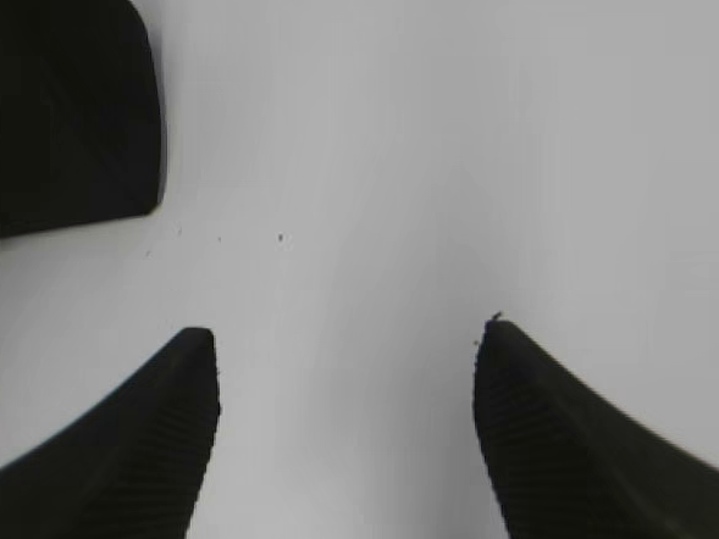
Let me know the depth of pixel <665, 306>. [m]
roughly 0.381 metres
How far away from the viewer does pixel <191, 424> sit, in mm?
roughly 103 millimetres
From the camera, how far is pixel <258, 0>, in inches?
roughly 17.4 inches
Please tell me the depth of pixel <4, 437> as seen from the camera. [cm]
roughly 38.0 centimetres
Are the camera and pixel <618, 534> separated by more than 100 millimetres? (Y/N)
N
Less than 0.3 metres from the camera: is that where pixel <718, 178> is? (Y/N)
N
